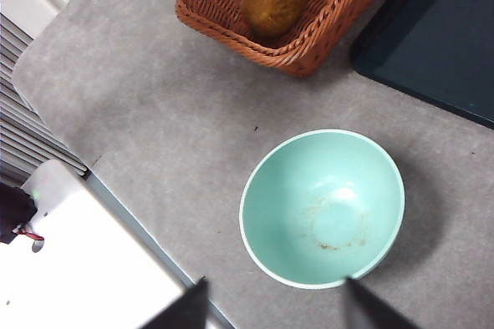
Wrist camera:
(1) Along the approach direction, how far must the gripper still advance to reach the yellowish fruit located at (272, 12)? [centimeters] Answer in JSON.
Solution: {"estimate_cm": 30.7}
